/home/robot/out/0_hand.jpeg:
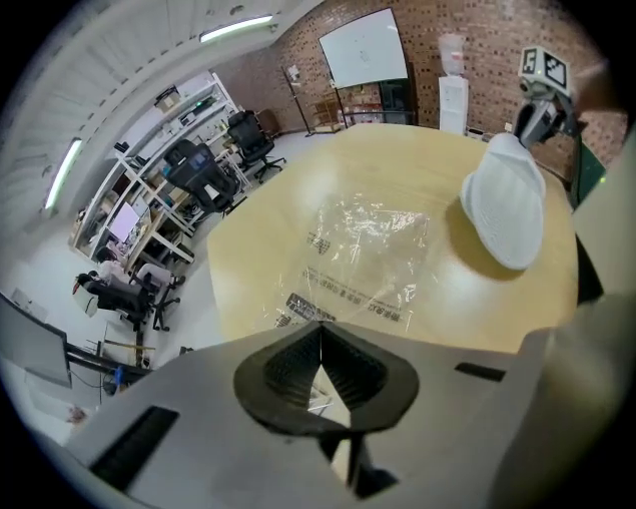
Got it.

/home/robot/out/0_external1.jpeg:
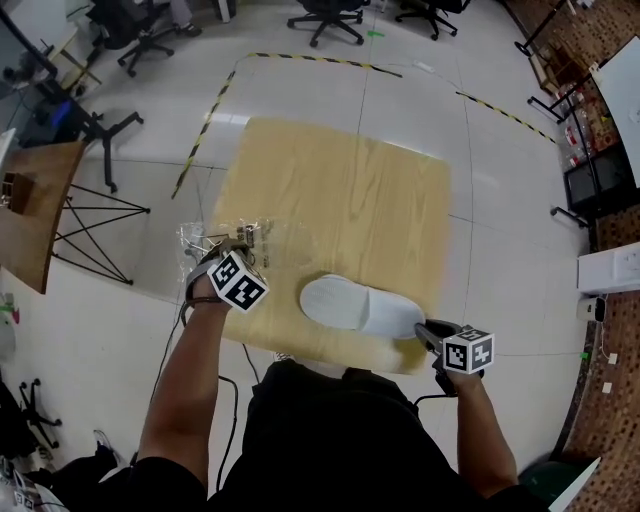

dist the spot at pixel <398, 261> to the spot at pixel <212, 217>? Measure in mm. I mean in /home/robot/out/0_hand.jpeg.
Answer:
2882
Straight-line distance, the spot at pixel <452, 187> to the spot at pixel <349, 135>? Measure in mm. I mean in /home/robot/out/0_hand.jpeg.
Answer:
338
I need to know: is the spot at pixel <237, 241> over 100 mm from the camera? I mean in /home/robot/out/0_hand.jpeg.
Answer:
yes
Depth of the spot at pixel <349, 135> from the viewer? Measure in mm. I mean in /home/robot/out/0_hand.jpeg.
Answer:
364
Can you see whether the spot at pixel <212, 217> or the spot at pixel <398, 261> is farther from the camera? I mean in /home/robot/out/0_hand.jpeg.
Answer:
spot at pixel <212, 217>
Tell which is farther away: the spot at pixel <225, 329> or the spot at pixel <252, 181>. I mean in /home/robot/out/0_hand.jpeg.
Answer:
spot at pixel <252, 181>
